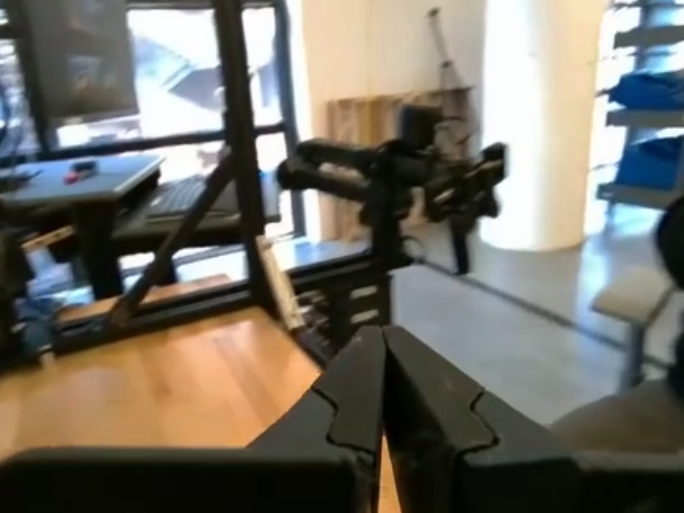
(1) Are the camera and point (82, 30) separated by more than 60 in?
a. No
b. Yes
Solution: a. No
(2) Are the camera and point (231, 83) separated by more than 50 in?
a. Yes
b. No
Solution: b. No
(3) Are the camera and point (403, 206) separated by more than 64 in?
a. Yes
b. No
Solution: b. No
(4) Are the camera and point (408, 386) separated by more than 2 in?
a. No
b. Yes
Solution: b. Yes
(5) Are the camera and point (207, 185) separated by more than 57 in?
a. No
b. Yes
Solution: a. No
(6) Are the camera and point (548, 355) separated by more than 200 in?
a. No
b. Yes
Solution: a. No
